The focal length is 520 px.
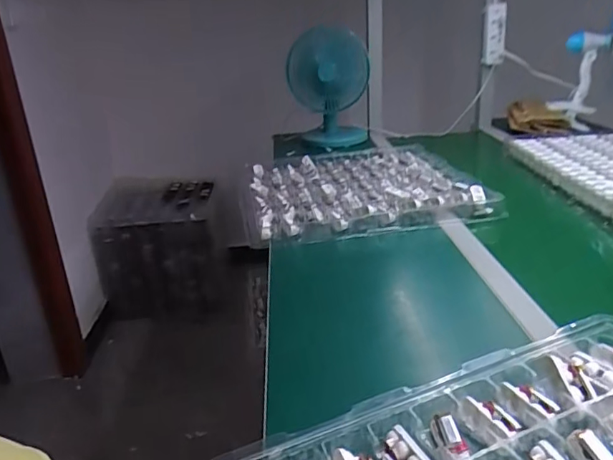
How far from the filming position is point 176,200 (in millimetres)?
2023

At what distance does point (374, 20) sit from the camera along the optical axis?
1347mm

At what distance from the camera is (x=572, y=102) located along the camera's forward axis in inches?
52.79

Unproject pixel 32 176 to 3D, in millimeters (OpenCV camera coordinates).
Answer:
(-789, -154, 1488)

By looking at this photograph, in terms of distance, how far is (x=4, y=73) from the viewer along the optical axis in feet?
4.218

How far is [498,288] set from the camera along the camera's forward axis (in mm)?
885

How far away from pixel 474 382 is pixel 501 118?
1128 millimetres

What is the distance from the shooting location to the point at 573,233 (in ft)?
2.952

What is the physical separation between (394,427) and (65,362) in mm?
1518

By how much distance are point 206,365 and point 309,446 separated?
139.7 centimetres

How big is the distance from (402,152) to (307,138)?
333 millimetres

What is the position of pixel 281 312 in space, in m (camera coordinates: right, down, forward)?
(-0.046, 0.154, 0.961)

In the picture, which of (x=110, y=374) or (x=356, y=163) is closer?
(x=356, y=163)

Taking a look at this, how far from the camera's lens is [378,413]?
0.453 metres

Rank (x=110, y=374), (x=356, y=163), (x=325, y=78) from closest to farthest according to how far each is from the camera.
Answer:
(x=356, y=163) → (x=325, y=78) → (x=110, y=374)

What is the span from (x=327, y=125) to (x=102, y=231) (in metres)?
0.923

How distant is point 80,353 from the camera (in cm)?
168.3

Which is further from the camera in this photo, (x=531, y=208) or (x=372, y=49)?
(x=372, y=49)

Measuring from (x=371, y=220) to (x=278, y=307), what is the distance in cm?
23.9

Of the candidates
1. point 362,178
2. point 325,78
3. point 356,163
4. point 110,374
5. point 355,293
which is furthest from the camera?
point 110,374

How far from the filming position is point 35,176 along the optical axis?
1497mm

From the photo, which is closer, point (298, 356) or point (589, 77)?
point (298, 356)

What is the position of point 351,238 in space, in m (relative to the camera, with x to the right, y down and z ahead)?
(0.075, 0.015, 0.866)
